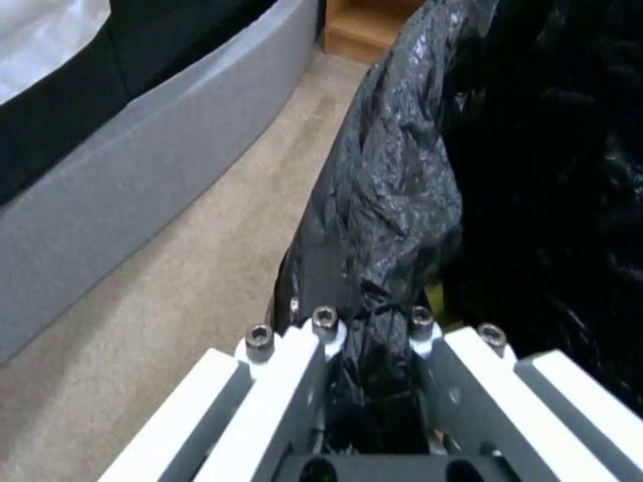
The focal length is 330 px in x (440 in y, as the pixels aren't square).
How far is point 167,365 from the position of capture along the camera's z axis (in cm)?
49.1

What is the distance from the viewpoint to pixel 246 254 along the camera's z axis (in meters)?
0.613

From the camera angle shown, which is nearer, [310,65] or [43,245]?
[43,245]

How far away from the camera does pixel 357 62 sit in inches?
40.61

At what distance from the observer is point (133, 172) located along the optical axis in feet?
1.739

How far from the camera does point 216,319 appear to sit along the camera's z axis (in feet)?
1.763

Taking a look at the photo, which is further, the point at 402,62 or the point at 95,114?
the point at 95,114

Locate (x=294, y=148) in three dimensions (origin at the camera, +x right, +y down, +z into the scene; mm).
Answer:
(-65, -164, 788)

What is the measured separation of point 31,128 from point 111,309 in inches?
9.21

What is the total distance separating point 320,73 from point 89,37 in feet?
2.269

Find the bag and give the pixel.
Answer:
(401, 167)

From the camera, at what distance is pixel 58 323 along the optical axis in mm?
509

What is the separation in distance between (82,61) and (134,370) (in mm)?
329

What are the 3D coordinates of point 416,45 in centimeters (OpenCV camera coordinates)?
(3.8, -5.8, 13.0)

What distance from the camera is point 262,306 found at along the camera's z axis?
1.827ft

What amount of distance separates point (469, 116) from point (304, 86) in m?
0.808

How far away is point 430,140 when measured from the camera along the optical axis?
118mm

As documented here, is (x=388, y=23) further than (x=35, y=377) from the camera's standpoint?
Yes
